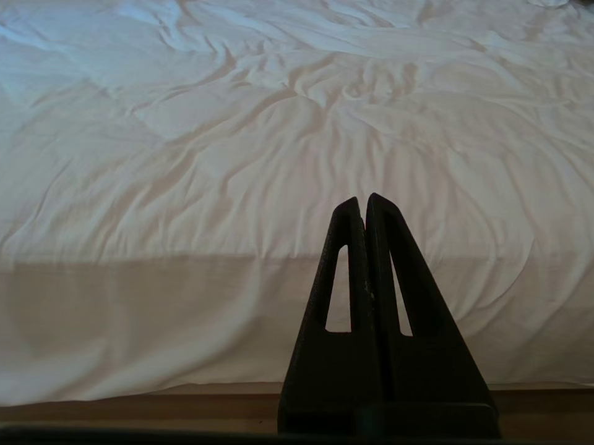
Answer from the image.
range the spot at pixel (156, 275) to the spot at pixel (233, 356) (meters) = 0.137
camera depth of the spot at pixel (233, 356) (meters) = 0.483
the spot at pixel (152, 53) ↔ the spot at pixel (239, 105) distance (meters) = 0.243
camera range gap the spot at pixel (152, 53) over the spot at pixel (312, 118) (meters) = 0.160
